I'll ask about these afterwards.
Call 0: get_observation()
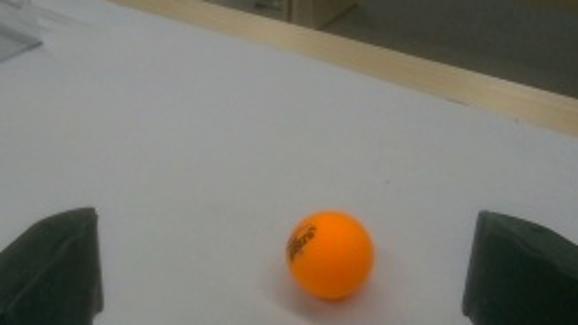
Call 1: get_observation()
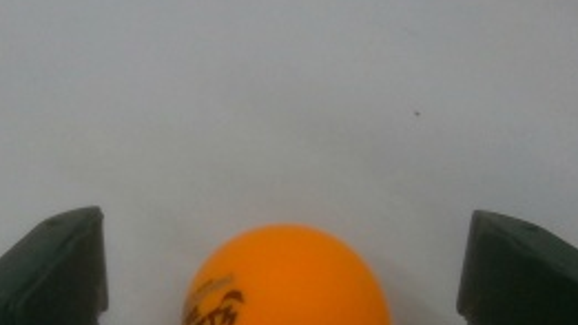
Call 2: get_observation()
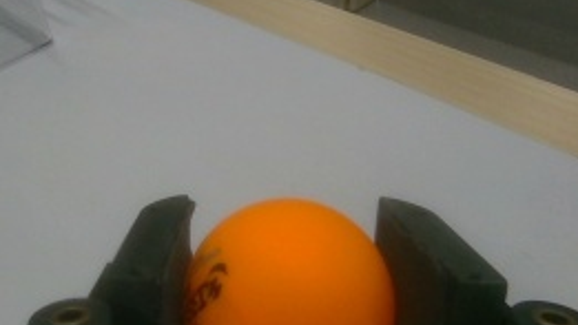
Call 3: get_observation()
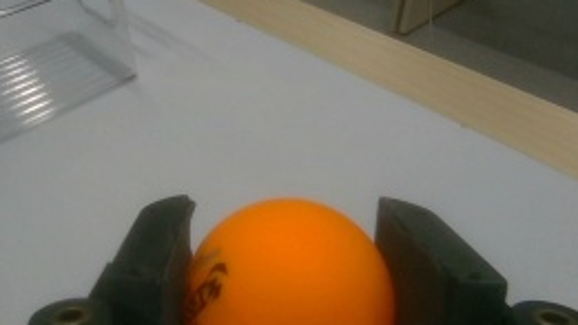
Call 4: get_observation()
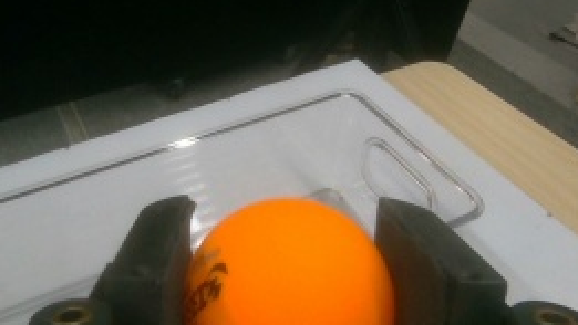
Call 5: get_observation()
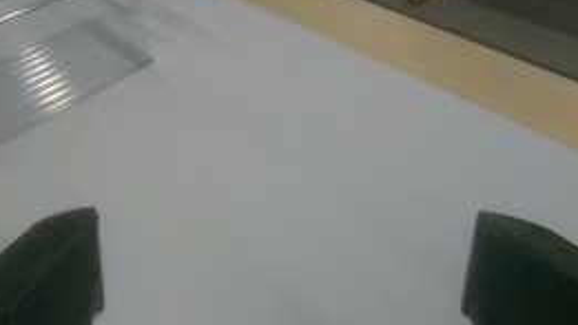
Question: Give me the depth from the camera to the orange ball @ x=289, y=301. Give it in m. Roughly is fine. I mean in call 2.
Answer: 0.07 m, roughly.

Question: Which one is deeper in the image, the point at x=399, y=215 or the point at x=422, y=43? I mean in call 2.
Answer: the point at x=422, y=43

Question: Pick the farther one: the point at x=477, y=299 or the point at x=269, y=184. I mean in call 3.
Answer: It's the point at x=269, y=184.

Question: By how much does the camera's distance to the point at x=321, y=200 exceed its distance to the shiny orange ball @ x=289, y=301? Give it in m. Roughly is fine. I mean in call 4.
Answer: It's 0.23 m deeper.

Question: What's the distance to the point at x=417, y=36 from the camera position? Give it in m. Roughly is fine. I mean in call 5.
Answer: Looks like 0.44 m.

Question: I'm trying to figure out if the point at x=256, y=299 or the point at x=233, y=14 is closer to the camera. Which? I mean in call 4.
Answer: the point at x=256, y=299

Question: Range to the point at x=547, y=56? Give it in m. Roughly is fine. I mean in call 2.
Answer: Maybe 1.67 m.

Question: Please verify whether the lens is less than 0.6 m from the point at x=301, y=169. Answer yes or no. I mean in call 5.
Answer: Yes.

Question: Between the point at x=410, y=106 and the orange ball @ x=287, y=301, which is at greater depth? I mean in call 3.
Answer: That's the point at x=410, y=106.

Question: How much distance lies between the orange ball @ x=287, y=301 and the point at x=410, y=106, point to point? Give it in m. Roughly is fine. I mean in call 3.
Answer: Straight line: 0.27 m.

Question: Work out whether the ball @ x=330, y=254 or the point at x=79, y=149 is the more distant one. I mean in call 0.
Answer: The point at x=79, y=149, I'd say.

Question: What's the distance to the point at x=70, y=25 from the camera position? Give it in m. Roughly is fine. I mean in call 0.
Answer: 0.47 m from the camera.

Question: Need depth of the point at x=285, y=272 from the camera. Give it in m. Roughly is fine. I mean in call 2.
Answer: That's 0.07 m.

